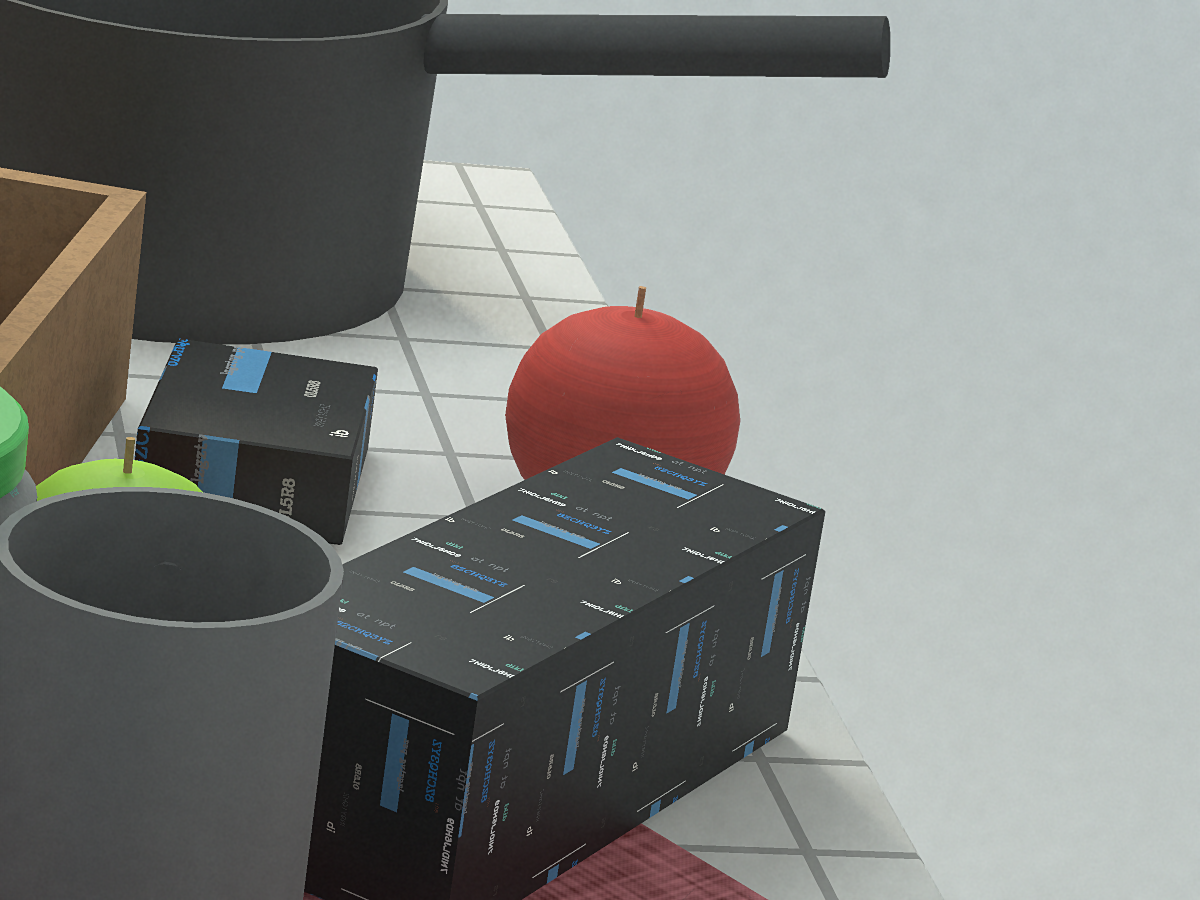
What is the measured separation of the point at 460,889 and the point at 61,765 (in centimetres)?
13.6

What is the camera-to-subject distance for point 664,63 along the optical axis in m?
1.324

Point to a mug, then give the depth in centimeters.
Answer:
(161, 705), 81.9 centimeters

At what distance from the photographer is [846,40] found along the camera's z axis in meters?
1.306

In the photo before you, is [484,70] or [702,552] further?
[484,70]

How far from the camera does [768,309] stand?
3.455m

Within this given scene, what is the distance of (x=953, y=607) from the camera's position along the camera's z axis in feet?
9.302

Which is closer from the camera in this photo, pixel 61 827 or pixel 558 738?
pixel 61 827

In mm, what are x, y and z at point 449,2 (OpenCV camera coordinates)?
(-180, -535, 4370)

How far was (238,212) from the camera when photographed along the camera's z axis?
130.4 cm

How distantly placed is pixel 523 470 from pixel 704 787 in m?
0.189

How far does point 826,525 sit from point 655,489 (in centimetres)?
191.7

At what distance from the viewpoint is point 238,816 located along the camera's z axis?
0.838m

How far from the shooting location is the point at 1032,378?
337.5cm

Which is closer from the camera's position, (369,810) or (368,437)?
(369,810)

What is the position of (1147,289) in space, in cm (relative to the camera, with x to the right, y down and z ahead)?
(55.1, -16.2, 368.4)

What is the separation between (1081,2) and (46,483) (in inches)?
155.07

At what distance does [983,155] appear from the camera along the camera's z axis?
406.7cm
